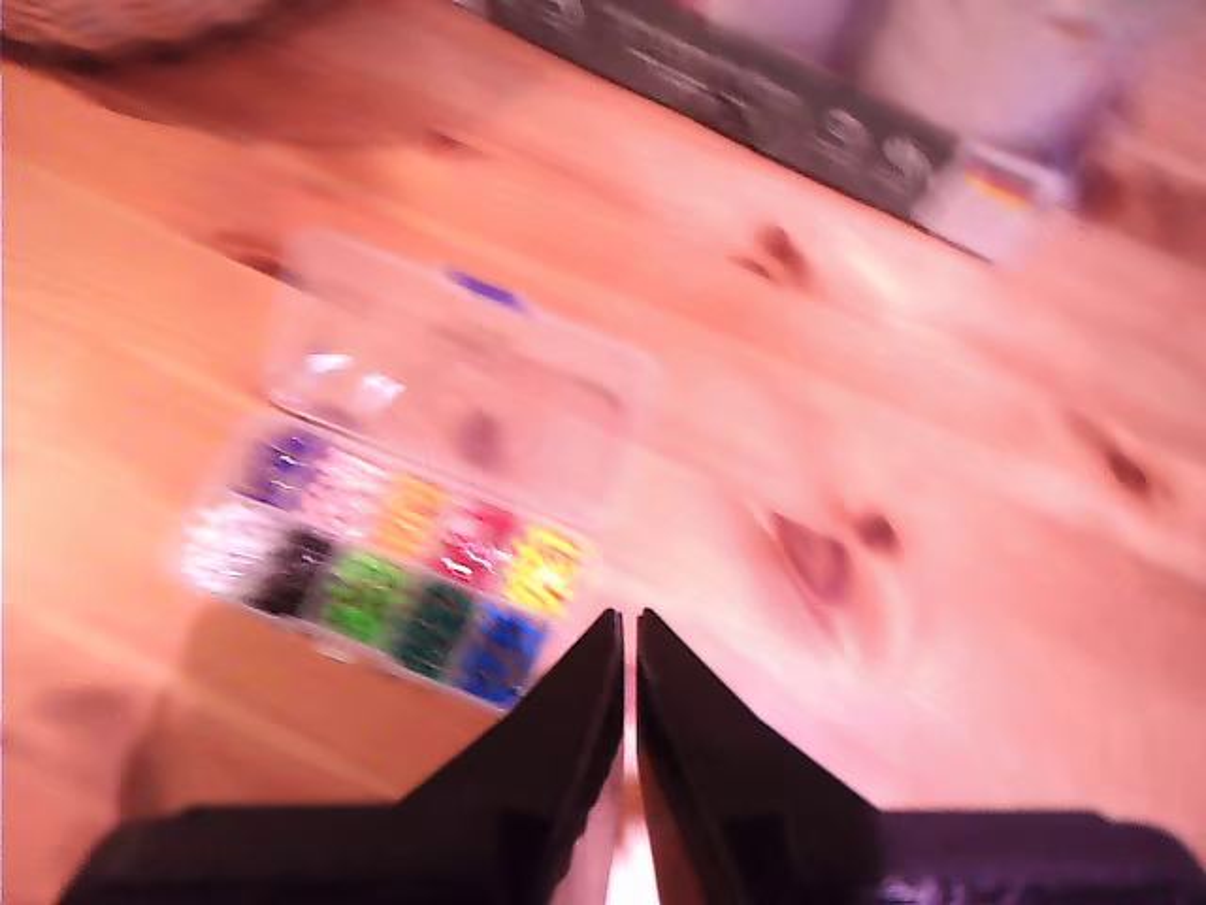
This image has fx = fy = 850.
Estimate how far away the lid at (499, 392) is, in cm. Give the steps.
Physical size ~ 14.4 cm
Opposite edges: (278, 306), (627, 442)
Size in pixels = sqrt((627 - 278)**2 + (442 - 306)**2) = 375 px
Distance = focal length * physical size / size in pixels = 850 * 14.4 / 375 = 32.6 cm
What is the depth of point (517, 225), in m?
0.351
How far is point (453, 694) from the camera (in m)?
0.280
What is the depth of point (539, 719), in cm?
9.5
